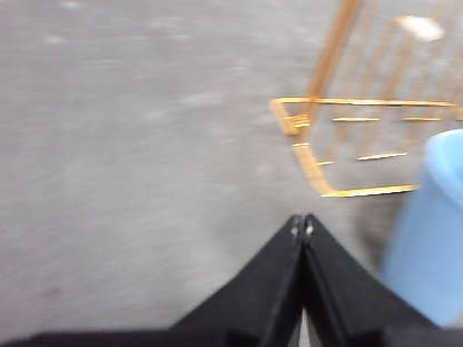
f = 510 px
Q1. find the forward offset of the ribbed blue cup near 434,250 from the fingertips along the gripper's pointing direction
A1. 0.14 m

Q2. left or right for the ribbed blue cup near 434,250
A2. Right

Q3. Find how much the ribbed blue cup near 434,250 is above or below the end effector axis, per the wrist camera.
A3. Down by 0.10 m

